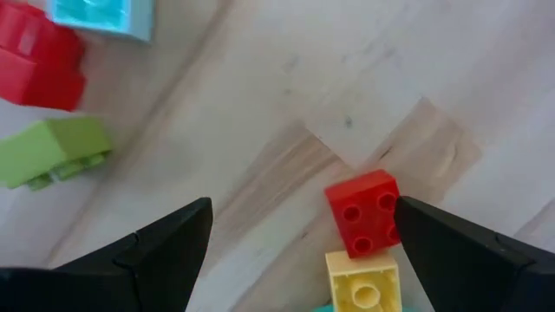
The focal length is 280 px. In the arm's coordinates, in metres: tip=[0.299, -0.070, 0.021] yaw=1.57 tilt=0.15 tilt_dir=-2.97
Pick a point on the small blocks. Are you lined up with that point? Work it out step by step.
Small blocks: pixel (364, 215)
Spot straight below the gripper: (301, 180)
Gap right in the picture ≈ 0.027 m
Gap up in the picture ≈ -0.010 m
Picture right, in the arm's axes = (cos(yaw), sin(yaw)) = (cos(1.57), sin(1.57)) = (0.001, 1.000)
Picture up, in the arm's axes = (-sin(yaw), cos(yaw)) = (-1.000, 0.001)
Move = gap right × picture right + gap up × picture up = 0.027 × (0.001, 1.000) + (-0.010) × (-1.000, 0.001) = (0.010, 0.027) m
Target = tip + move = (0.299, -0.070) + (0.010, 0.027) = (0.309, -0.043) m
Distance to move = √(0.010² + 0.027²) = 0.029 m
Lined up (within 0.02 m)? 0.029 ≥ 0.02, so no
